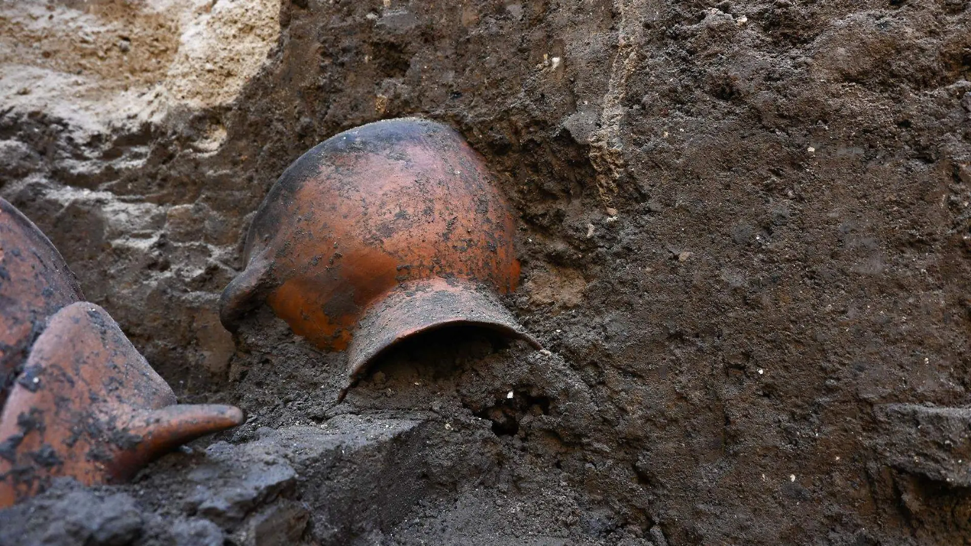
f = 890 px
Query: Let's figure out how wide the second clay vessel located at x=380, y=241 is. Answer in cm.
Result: To fit around the second clay vessel located at x=380, y=241, the fingers should spread 22.0 centimetres.
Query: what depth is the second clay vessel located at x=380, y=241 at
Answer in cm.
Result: Seen from the camera, the second clay vessel located at x=380, y=241 lies at a depth of 65.8 centimetres.
